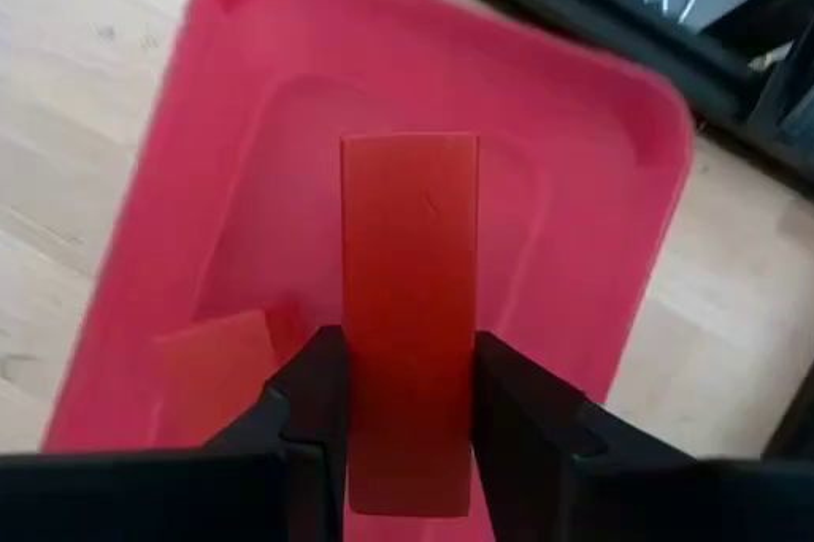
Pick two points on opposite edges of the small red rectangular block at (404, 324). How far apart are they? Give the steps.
Real span ≈ 2.3 cm
Opposite edges: (345, 324), (475, 324)
Span in the image = 475 − 345 = 130 px
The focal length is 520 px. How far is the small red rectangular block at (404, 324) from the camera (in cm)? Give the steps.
Distance from the camera = focal length × real span / span in the image = 520 × 2.3 / 130 = 9.2 cm
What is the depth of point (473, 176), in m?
0.09
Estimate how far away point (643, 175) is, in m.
0.14
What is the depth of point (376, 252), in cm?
8.9
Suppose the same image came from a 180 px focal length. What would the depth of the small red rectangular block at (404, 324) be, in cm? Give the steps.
Distance from the camera = focal length × real span / span in the image = 180 × 2.3 / 130 = 3.2 cm
